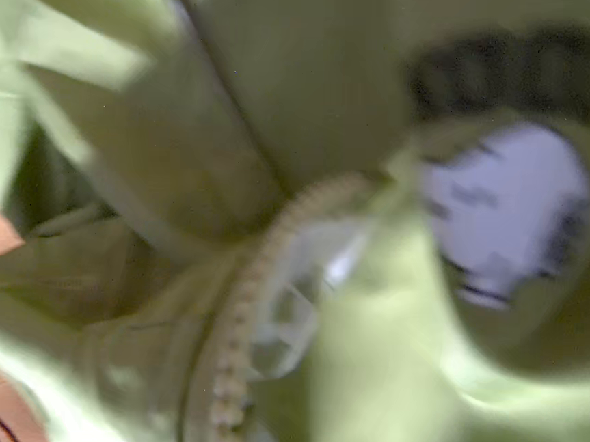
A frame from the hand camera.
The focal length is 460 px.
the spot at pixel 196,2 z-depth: 13.4 centimetres.
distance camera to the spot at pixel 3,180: 22.8 centimetres.
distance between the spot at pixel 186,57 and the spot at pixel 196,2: 1.6 centimetres.
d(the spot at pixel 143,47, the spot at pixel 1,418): 65.5 centimetres.
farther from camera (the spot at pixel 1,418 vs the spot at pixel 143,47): The spot at pixel 1,418.
